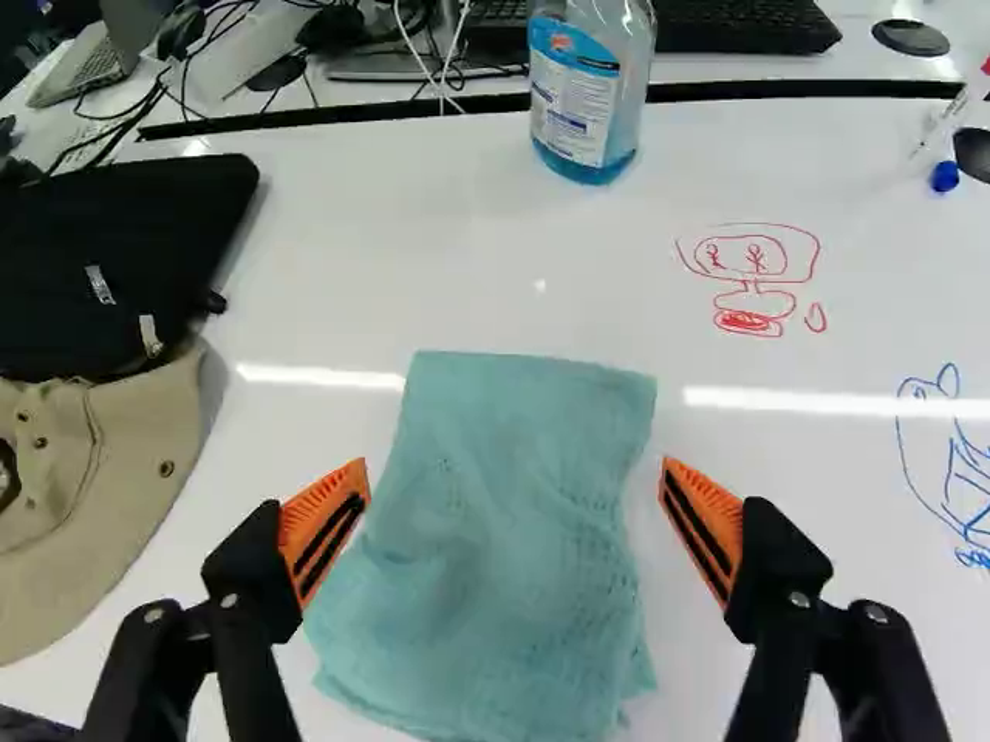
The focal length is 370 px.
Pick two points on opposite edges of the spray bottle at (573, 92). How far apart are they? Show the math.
True size ≈ 10.1 cm
Edge pixels: (531, 92), (645, 92)
Size in pixels = 645 - 531 = 114 px
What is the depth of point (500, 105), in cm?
44.5
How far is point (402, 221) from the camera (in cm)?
37.1
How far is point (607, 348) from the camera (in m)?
0.290
